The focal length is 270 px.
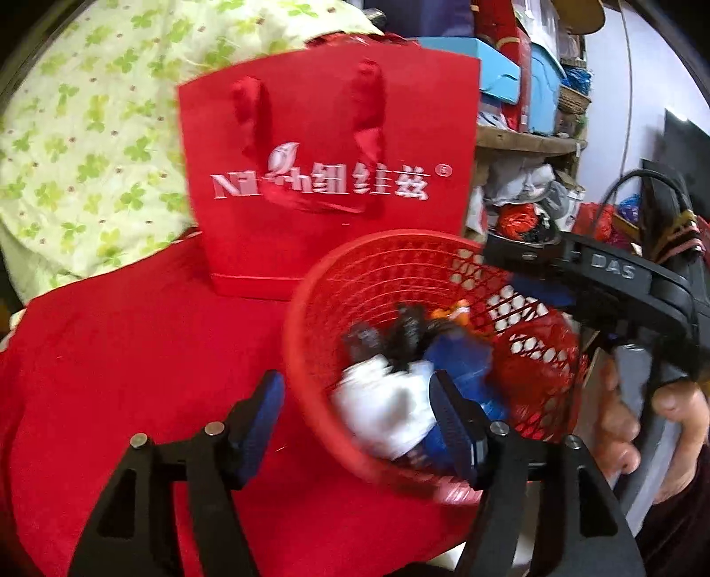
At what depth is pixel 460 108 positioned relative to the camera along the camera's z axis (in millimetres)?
200

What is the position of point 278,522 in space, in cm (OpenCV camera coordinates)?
(-7.0, 20.1, 18.5)

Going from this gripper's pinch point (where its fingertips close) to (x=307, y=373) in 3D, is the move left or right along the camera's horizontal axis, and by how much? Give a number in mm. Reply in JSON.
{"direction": "left", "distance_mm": 28}

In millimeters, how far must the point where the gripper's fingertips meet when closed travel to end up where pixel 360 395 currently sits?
24

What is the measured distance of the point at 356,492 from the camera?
0.688 ft

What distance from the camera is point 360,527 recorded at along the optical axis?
0.185 m

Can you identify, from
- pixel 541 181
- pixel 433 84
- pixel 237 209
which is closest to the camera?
pixel 433 84

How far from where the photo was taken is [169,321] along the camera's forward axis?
1.226 ft

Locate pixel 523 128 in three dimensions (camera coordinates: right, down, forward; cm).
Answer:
(44.8, -46.7, 50.6)

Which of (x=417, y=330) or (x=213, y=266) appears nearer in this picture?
(x=417, y=330)

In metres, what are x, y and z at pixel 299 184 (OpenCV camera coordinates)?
(-0.062, -0.134, 0.280)

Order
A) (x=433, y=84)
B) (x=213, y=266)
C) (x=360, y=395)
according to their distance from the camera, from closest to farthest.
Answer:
(x=360, y=395) < (x=433, y=84) < (x=213, y=266)

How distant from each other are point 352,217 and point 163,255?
21.23 inches

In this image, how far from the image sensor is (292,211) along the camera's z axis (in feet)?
0.993

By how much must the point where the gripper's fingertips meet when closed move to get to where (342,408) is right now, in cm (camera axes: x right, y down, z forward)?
(-0.7, 2.6, 2.1)

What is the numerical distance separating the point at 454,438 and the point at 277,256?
316 mm

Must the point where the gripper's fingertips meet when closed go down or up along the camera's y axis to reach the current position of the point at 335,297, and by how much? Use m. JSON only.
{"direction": "up", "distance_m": 0.041}

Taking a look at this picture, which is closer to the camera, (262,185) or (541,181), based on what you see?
(262,185)

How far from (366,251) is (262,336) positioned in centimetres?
19.1

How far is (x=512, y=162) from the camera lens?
0.802m

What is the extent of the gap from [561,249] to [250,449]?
0.154 meters

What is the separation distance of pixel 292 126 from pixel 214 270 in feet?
0.788

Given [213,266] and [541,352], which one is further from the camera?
[213,266]

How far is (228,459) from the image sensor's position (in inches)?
2.66

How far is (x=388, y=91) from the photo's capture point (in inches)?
7.85

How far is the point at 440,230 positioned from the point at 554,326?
17.8 centimetres

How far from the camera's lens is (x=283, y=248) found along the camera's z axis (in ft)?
1.103
